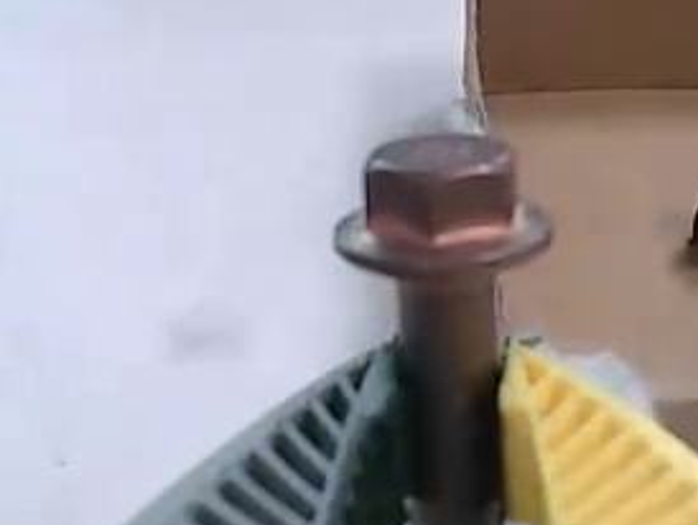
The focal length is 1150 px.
What's the as-the-crow-flies distance from the copper bolt at 441,210 to the spot at 650,169? In meters, please.
Answer:
0.210 m
What's the as-the-crow-flies distance from the spot at 294,26 to the spot at 691,240? In meters, please.
Answer:
0.150 m
What's the as-the-crow-flies distance from the spot at 182,24 to the spot at 434,248? In meters, please.
Answer:
0.275 m
What's the as-the-crow-flies distance from the spot at 113,319 to the spot at 434,495? In meters, please.
Answer:
0.168 m
Tell me how far into the scene the spot at 294,26 sits, measured from the camera. In meters, please.
Answer:
0.365 m
Check whether the spot at 691,240 lies at a greater depth than the copper bolt at 441,210. (yes/no)
Answer:
yes
Between the spot at 434,248 and the spot at 113,319, which is further from where the shot was taken?
Answer:
the spot at 113,319
What is the distance between the camera and the spot at 650,169? In meters, please.
Answer:
0.305 m
